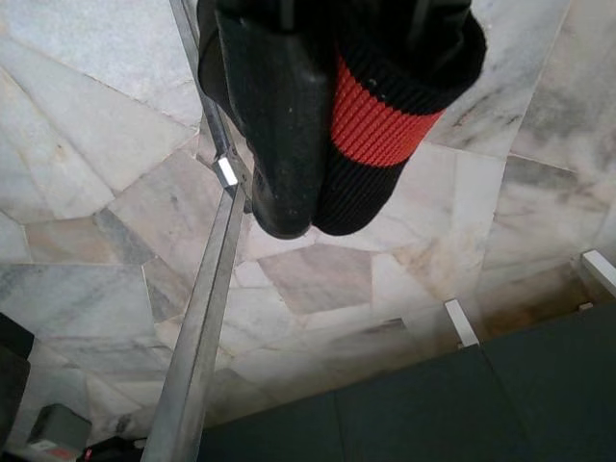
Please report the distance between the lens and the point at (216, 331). 20.4 centimeters
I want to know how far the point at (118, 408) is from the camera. 126.7 centimeters
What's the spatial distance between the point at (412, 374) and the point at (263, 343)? 44.6 centimeters
